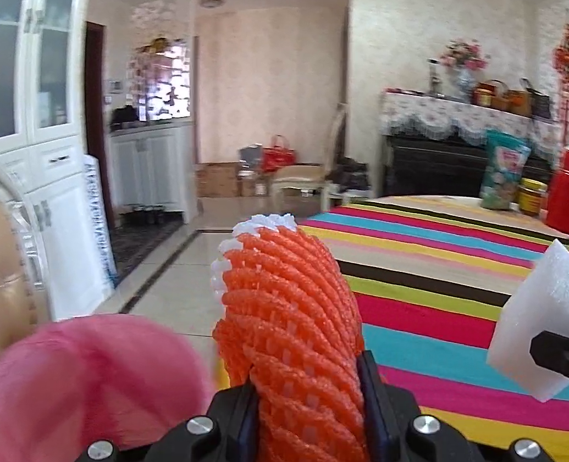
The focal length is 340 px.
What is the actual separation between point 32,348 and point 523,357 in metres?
0.406

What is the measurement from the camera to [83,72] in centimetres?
250.7

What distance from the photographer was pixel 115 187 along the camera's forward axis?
10.294 feet

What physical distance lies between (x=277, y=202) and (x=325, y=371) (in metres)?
3.092

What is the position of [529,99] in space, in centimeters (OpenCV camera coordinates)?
(195.0, -118.1, 210.2)

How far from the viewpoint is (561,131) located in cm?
200.9

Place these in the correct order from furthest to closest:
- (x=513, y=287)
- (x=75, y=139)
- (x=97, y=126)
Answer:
(x=97, y=126), (x=75, y=139), (x=513, y=287)

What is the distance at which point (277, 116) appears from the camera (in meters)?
4.021

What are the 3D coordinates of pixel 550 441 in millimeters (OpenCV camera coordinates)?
(219, 167, 174)

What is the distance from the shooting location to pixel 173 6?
9.100ft

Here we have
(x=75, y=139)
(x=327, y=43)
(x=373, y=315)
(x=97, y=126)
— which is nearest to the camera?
(x=373, y=315)

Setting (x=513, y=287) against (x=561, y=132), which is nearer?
(x=513, y=287)

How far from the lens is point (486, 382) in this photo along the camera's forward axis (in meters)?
0.256

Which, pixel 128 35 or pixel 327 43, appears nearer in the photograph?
pixel 128 35

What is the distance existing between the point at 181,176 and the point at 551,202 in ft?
9.605

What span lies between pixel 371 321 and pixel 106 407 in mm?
342

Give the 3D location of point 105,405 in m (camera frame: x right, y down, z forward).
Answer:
(-0.225, 0.202, 0.333)

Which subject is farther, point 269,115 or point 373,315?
point 269,115

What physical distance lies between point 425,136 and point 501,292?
2194 millimetres

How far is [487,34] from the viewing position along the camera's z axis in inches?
88.52

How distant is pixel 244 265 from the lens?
0.127 meters

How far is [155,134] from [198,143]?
1.339m

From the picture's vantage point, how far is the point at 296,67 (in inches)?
149.07
